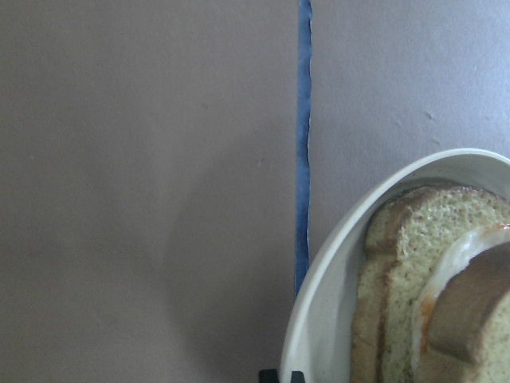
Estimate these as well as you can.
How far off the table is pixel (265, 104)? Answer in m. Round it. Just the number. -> 0.00
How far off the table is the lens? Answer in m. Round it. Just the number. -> 0.19
